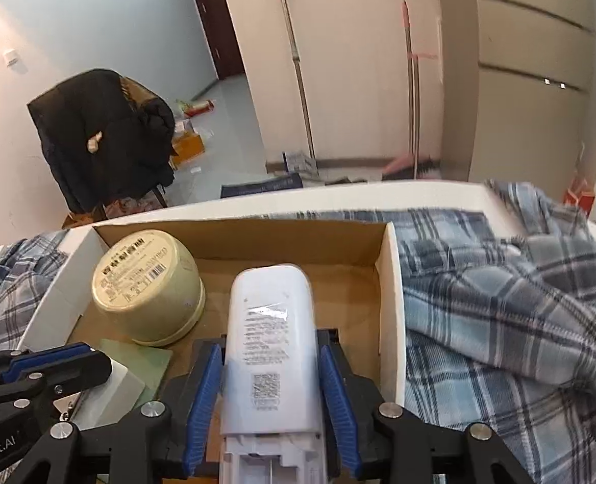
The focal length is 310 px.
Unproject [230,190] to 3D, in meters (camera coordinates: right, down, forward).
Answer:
(-0.356, -0.276, 1.636)

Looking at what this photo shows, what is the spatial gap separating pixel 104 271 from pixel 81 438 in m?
0.139

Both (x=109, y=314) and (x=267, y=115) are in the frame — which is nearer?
(x=109, y=314)

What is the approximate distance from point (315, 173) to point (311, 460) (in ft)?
5.213

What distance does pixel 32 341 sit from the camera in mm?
155

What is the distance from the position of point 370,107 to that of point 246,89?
7.592 feet

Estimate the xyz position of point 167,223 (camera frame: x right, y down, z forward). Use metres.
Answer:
(-0.094, -0.015, 0.214)

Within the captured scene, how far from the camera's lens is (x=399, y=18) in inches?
41.55

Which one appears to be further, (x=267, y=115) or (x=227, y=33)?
(x=227, y=33)

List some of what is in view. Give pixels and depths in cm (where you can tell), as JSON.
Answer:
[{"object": "round cream tin", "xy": [147, 286], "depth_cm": 16.1}, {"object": "white remote control", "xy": [271, 388], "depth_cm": 10.7}, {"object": "open cardboard box", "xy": [389, 317]}, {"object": "white block", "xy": [126, 378], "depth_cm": 14.1}, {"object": "blue plaid cloth", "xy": [524, 348], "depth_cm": 13.4}]

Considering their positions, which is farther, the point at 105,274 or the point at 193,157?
the point at 193,157

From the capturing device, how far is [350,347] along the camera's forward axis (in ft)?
0.560

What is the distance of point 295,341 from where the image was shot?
0.400 ft

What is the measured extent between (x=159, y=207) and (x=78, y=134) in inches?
25.41

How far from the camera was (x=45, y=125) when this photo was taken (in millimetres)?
951

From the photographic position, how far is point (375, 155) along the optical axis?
1555mm

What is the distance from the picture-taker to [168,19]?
2.534m

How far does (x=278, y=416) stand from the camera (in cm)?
9.9
